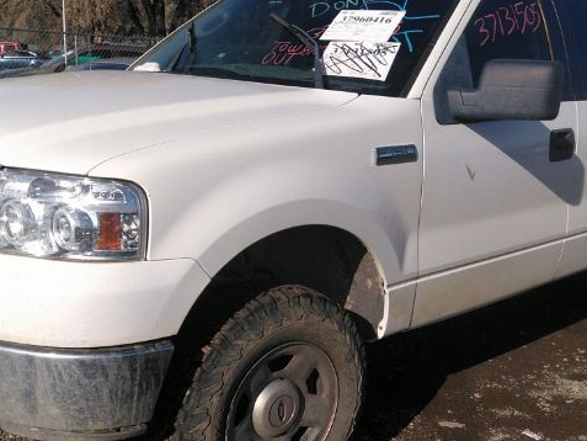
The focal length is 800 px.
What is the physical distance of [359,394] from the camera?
9.77 feet

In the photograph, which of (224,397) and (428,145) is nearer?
(224,397)

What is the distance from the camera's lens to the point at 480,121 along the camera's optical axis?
3256 mm

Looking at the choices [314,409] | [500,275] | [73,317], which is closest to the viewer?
[73,317]

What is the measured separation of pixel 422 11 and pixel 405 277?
1.14 m

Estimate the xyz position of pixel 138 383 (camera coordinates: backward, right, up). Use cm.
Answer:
(-227, -45, -47)

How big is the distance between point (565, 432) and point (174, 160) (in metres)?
2.35

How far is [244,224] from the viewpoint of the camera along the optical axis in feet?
8.06

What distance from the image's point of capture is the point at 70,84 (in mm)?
3210

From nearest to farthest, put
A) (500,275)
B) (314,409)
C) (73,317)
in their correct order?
(73,317) < (314,409) < (500,275)

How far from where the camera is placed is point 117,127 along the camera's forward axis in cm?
247

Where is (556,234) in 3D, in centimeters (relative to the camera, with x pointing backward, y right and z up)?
(-384, 127, -7)

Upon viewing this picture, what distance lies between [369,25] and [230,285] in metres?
1.29

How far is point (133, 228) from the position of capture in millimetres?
2246

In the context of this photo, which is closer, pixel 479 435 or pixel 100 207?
pixel 100 207

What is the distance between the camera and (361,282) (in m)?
3.03

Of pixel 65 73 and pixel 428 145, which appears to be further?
pixel 65 73

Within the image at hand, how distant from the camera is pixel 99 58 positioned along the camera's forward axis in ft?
53.6

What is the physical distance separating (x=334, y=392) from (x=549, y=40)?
82.4 inches

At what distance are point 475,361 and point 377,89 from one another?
2.03m

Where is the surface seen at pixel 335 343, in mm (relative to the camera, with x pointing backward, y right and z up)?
(-2825, 150, -438)

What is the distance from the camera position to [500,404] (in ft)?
12.8

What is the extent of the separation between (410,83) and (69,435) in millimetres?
1787
